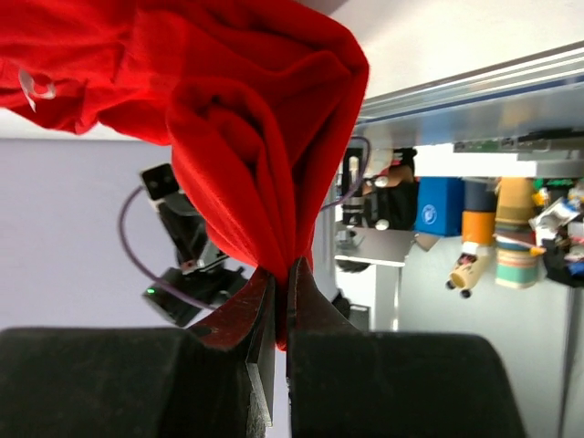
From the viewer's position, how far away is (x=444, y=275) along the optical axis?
3.129 meters

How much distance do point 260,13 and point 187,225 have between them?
32.6cm

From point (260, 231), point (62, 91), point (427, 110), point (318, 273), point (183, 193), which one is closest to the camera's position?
point (260, 231)

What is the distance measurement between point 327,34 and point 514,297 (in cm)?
314.0

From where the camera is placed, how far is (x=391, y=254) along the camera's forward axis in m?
1.182

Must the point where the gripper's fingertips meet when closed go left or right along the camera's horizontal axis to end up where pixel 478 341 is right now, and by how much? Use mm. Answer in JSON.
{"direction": "right", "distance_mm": 22}

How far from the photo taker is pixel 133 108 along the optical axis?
216 millimetres

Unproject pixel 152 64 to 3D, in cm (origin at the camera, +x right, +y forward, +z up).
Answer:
(-6.0, 14.5, 6.3)

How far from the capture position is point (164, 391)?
3.0cm

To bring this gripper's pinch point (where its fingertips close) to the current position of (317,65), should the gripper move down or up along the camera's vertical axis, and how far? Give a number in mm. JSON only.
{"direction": "up", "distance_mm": 78}

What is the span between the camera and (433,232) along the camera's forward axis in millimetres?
2968

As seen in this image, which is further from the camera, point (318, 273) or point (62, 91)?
point (318, 273)

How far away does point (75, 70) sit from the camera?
16.6cm

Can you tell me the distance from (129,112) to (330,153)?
142mm

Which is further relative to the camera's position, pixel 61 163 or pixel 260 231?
pixel 61 163

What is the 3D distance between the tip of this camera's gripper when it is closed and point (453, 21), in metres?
0.129

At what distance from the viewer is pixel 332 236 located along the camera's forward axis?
1013 millimetres

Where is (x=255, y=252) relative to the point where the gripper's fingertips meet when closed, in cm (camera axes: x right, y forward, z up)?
(-1.0, -2.1, 0.6)

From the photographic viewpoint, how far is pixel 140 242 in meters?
0.817

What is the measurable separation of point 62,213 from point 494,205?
8.913ft

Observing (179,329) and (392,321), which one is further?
(392,321)

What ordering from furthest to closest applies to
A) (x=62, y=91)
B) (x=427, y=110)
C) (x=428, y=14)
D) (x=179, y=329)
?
(x=427, y=110) → (x=62, y=91) → (x=428, y=14) → (x=179, y=329)

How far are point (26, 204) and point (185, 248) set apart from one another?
50.6cm

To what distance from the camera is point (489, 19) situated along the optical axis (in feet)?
0.510

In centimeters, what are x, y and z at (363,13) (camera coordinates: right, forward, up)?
(2.7, 14.9, 8.6)

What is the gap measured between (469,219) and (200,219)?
2765mm

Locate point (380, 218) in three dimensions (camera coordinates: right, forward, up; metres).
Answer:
(0.391, 1.737, -0.005)
